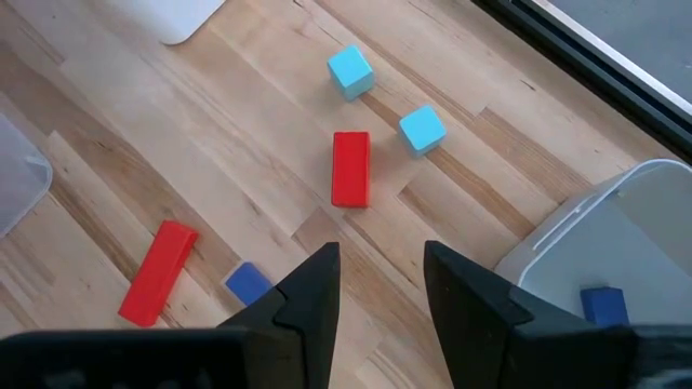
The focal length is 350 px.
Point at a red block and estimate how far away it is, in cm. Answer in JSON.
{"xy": [350, 168], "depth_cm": 28.6}
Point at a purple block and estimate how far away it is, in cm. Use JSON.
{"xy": [602, 303], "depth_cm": 27.2}
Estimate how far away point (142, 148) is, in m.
0.336
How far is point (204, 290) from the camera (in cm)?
31.2
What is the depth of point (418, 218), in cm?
30.7
